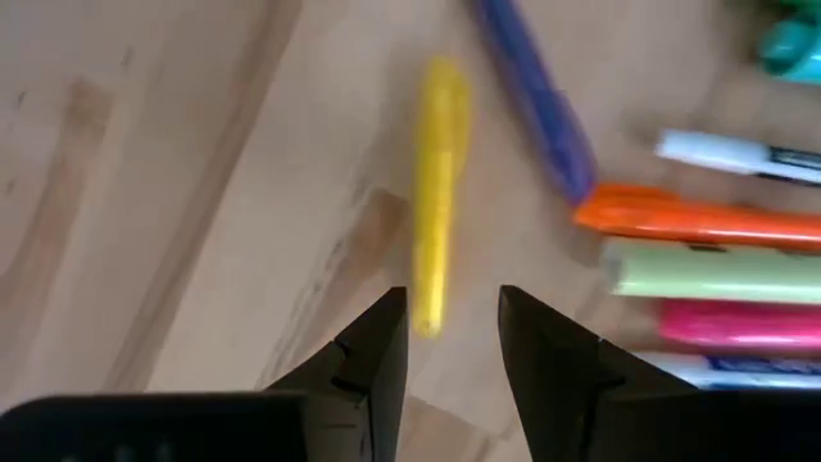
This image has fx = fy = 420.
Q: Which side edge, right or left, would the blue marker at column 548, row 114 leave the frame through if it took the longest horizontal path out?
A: Left.
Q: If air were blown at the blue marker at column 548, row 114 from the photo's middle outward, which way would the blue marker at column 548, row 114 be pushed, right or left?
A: Right.
